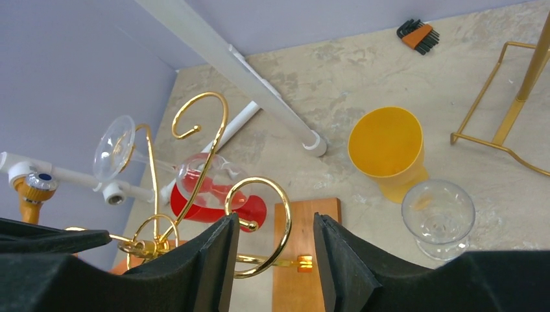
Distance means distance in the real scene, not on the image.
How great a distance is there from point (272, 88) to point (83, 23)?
489mm

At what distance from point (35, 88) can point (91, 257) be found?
16.38 inches

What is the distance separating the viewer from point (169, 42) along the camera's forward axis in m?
0.762

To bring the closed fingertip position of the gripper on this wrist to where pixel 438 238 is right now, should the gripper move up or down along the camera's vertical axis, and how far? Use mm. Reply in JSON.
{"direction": "down", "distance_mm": 37}

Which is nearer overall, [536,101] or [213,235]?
[213,235]

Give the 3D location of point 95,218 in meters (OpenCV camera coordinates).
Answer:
(-0.474, 0.148, 0.713)

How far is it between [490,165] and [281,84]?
42.4 cm

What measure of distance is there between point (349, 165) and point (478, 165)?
18.9 centimetres

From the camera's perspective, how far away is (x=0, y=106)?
1.825ft

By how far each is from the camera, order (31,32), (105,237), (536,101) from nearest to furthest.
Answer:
(105,237)
(536,101)
(31,32)

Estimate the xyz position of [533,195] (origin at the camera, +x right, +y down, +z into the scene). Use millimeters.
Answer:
(330, 46, 362)

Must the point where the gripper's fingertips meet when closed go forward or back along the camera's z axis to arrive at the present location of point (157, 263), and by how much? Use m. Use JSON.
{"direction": "back", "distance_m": 0.071}

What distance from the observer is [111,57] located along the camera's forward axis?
2.392ft

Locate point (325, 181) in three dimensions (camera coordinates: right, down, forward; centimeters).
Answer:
(8.2, 3.9, 51.2)

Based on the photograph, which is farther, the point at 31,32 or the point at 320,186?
the point at 31,32

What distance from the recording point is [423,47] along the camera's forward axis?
19.60 inches

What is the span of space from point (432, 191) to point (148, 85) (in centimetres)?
81.3

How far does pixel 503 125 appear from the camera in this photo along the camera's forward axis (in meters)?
0.363

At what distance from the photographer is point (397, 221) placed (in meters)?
0.432

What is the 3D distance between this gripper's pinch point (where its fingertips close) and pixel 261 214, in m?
0.411

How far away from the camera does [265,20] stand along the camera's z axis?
61.1cm

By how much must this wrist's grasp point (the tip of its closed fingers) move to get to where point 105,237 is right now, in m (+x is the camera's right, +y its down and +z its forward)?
(-0.116, 0.026, 0.040)

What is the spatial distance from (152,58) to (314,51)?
0.499 metres

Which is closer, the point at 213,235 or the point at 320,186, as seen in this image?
the point at 213,235

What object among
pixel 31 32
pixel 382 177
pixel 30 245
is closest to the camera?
pixel 30 245

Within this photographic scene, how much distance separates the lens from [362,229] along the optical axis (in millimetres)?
453

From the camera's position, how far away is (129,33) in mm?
759
